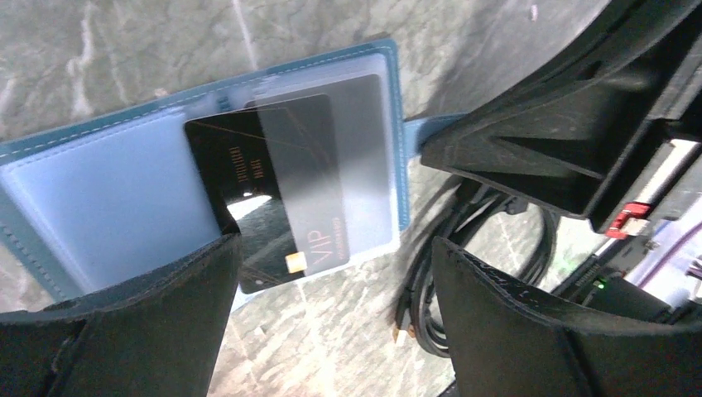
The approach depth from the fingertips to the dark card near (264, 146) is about 22 millimetres.
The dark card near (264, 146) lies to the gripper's left.
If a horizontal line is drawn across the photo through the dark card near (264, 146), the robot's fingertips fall below it.
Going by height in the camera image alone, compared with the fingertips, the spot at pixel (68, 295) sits lower.
